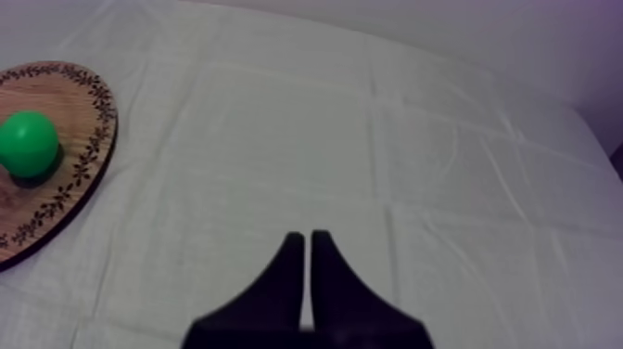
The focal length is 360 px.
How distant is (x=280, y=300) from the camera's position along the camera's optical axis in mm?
69

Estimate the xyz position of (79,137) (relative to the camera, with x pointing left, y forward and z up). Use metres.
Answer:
(0.256, 0.317, 0.040)

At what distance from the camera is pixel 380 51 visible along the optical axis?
56.6cm

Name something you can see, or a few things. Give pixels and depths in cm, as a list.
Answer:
- green fruit (29, 144): 24.5 cm

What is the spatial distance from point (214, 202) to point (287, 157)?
0.309ft

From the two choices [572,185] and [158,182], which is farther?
[572,185]

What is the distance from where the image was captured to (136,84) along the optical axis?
39.8 centimetres

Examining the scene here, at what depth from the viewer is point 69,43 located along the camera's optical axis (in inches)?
16.87

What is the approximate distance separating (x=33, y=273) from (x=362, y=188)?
32.1 cm

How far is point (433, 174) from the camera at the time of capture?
402 millimetres

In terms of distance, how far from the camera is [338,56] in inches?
20.80

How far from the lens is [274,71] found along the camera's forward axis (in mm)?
467

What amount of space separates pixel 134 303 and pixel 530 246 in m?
0.403

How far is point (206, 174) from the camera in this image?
0.332 m

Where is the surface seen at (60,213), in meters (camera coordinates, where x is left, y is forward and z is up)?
(0.231, 0.257, -0.033)

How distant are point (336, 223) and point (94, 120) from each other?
11.15 inches

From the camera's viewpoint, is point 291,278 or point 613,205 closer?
point 291,278
